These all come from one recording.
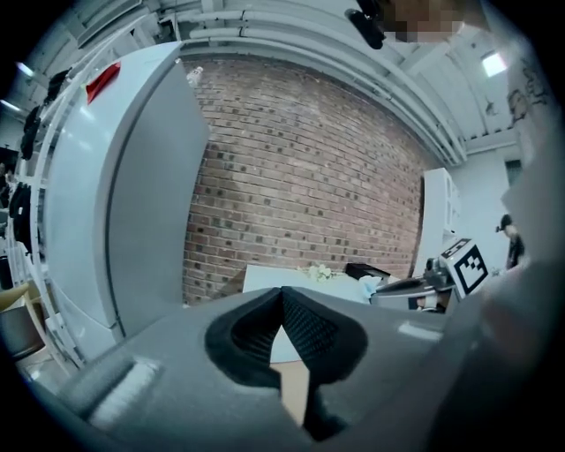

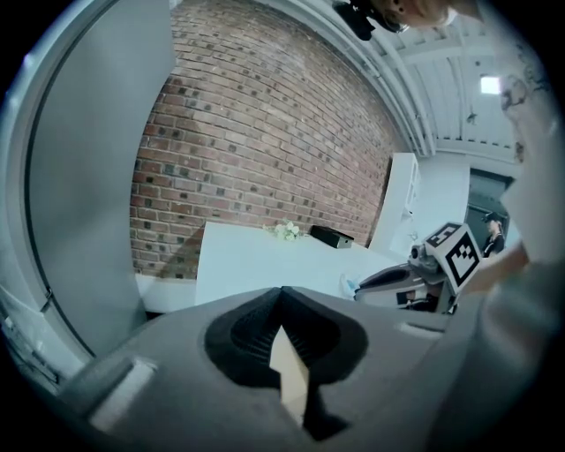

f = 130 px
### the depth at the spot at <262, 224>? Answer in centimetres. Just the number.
81.9

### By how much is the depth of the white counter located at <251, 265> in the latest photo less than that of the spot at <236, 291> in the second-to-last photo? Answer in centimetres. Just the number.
39.8

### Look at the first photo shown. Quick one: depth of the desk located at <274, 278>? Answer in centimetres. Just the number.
68.3

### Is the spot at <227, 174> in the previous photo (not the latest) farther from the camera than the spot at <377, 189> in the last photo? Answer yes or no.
no

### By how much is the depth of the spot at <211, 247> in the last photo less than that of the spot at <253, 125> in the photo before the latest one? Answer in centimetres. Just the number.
33.7

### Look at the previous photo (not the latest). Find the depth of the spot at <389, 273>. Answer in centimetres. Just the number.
77.3

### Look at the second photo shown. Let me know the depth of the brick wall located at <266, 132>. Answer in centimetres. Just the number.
65.8

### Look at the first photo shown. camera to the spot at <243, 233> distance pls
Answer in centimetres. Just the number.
78.4

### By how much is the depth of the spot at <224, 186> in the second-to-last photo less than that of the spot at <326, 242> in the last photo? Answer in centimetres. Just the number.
14.5

